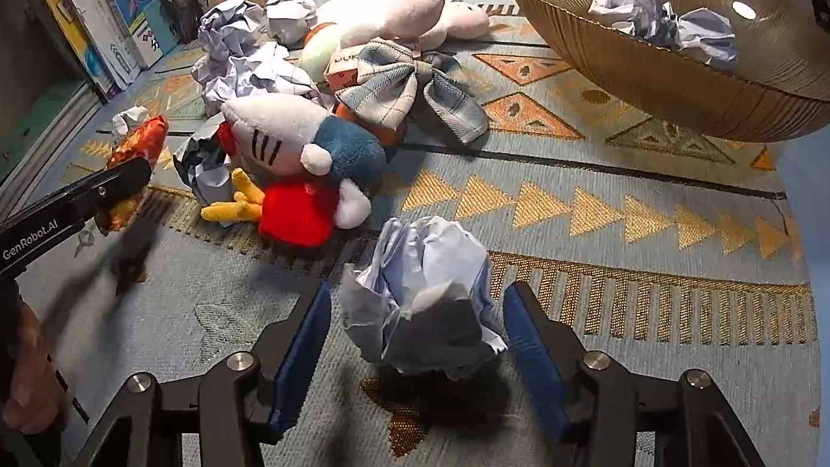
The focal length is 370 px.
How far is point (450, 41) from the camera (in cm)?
28.5
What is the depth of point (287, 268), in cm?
16.7
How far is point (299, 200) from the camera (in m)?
0.15
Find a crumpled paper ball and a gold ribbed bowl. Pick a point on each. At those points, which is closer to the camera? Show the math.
Crumpled paper ball: at (422, 297), depth ≈ 9.7 cm
Gold ribbed bowl: at (647, 72), depth ≈ 12.6 cm
Comparison: 9.7 < 12.6
Answer: crumpled paper ball
